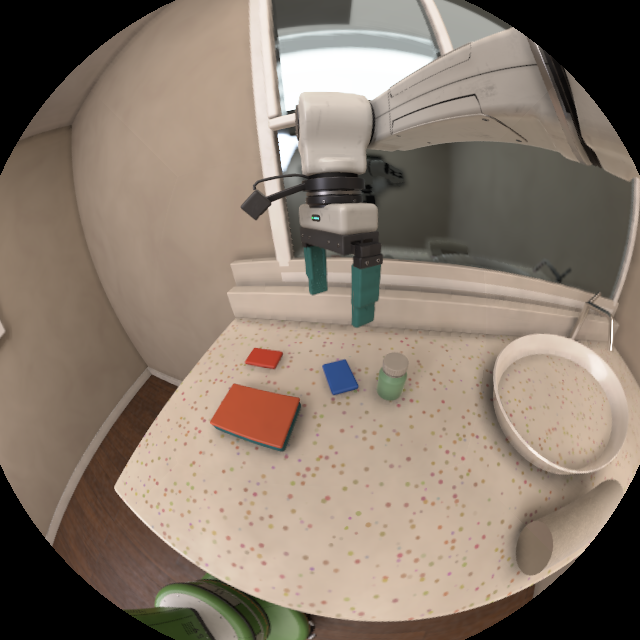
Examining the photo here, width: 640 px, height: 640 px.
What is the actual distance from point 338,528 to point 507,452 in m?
0.34

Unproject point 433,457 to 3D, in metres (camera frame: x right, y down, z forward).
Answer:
(0.197, 0.239, 0.276)

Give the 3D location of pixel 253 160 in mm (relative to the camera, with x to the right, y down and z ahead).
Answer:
(-193, -464, 472)

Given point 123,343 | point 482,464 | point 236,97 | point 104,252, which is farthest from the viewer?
point 123,343

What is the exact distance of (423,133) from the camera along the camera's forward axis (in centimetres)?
10.6

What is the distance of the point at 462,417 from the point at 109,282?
2116mm

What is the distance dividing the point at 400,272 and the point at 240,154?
58.8 cm

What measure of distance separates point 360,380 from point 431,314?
270 millimetres

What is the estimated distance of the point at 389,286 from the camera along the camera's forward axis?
22.49 inches

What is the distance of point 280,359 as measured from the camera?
1.715 feet

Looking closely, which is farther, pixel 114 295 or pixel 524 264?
pixel 114 295

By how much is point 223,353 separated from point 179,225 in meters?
0.56

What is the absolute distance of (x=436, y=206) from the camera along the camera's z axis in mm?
423

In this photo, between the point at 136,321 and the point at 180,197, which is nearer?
the point at 180,197

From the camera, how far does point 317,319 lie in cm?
62.6

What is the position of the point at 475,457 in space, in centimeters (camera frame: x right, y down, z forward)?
(28.0, 24.7, 25.0)

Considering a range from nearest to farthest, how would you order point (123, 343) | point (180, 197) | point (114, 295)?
point (180, 197) → point (114, 295) → point (123, 343)

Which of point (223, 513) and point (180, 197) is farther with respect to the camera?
point (180, 197)

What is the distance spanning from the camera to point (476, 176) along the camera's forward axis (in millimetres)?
338

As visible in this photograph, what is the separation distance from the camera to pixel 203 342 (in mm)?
1044

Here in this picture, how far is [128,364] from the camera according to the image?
142.5 cm

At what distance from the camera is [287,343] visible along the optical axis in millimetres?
572

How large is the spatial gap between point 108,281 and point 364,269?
1.92 metres
